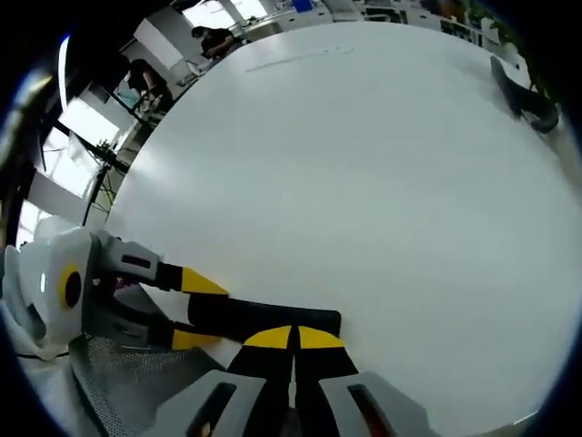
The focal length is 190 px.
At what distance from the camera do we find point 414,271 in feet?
0.396

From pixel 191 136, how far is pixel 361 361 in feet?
1.504

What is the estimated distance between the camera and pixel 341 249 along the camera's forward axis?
148mm

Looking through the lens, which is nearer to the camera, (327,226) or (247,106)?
(327,226)

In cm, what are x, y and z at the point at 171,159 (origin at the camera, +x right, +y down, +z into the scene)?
(-25.9, -15.7, 33.0)

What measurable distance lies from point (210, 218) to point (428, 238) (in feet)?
0.735

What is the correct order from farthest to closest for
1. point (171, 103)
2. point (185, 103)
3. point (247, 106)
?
1. point (171, 103)
2. point (185, 103)
3. point (247, 106)

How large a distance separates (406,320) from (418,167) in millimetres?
133

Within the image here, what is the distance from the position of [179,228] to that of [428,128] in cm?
33.5

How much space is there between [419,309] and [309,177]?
0.151 meters

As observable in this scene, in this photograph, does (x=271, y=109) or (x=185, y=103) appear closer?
(x=271, y=109)

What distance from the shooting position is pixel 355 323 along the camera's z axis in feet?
0.409

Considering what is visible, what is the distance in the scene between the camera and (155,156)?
39.4 cm

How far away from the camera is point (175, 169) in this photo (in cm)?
30.2

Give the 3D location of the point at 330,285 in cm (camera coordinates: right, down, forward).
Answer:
(2.9, 4.0, 14.1)

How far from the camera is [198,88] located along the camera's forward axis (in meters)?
0.517

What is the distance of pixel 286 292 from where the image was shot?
0.497 feet

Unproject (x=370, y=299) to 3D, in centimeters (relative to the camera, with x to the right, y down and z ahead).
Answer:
(5.7, 4.9, 12.7)

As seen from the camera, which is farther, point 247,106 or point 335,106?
point 247,106

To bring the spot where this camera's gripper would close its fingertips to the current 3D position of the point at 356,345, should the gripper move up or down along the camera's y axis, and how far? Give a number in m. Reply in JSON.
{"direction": "down", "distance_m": 0.027}

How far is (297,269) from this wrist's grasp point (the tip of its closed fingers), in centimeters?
3.8

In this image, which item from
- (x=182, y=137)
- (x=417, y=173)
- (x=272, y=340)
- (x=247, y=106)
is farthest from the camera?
(x=182, y=137)

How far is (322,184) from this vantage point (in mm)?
173

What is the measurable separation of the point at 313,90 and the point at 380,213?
0.226 metres

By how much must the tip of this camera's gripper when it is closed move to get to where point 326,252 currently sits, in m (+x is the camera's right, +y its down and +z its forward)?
(0.016, -0.040, 0.023)

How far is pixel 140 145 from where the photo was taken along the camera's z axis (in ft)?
4.733

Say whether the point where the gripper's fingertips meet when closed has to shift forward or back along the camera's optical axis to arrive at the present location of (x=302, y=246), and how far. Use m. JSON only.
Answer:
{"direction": "forward", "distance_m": 0.033}
